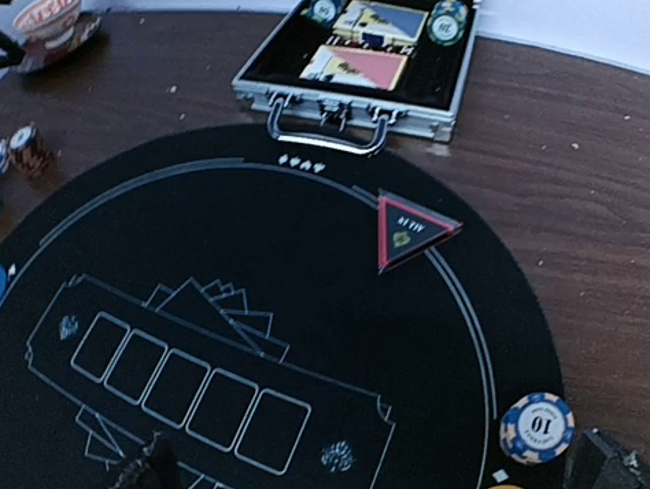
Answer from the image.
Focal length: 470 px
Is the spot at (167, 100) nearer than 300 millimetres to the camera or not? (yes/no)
No
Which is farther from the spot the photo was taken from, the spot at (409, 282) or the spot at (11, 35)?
The spot at (11, 35)
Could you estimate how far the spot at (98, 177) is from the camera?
402 millimetres
